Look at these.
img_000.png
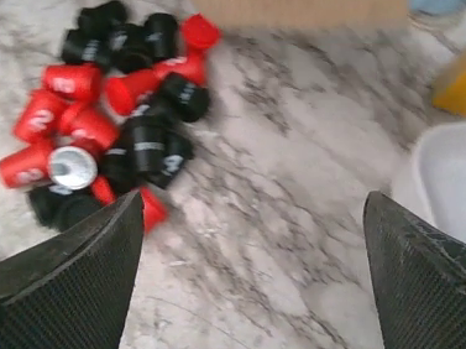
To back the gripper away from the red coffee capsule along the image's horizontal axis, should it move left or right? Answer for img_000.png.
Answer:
Right.
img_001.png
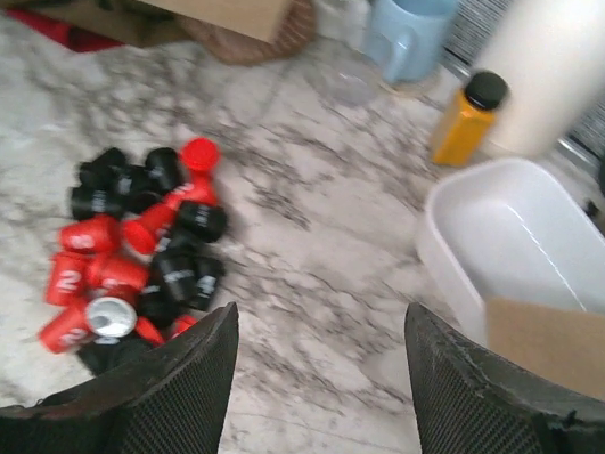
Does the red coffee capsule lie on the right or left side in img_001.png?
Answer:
Left.
